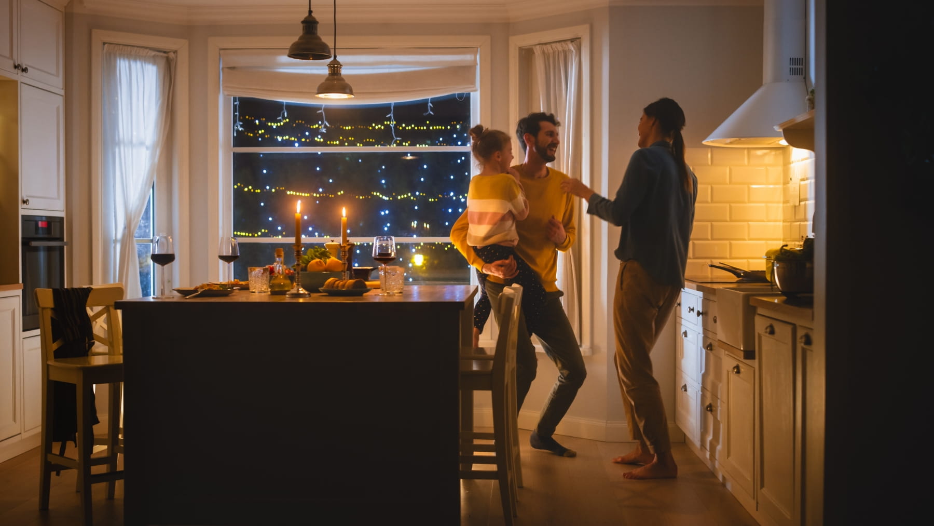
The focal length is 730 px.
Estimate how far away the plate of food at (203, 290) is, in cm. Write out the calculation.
Endpoints: (173, 290), (234, 289)
Physical span: about 23.2 cm
Span in the image = sqrt((234 - 173)^2 + (290 - 289)^2) = 61 px
Distance from the camera = focal length * physical span / span in the image = 730 * 23.2 / 61 = 277.6 cm
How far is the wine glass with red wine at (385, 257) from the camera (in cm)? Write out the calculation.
Endpoints: (384, 235), (384, 293)
Physical span: about 22.0 cm
Span in the image = 293 - 235 = 58 px
Distance from the camera = focal length * physical span / span in the image = 730 * 22.0 / 58 = 276.9 cm
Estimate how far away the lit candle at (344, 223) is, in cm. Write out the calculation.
Endpoints: (344, 206), (344, 244)
Physical span: about 15.8 cm
Span in the image = 244 - 206 = 38 px
Distance from the camera = focal length * physical span / span in the image = 730 * 15.8 / 38 = 303.5 cm
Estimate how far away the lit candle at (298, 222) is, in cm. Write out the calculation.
Endpoints: (298, 200), (298, 244)
Physical span: about 17.0 cm
Span in the image = 244 - 200 = 44 px
Distance from the camera = focal length * physical span / span in the image = 730 * 17.0 / 44 = 282.0 cm
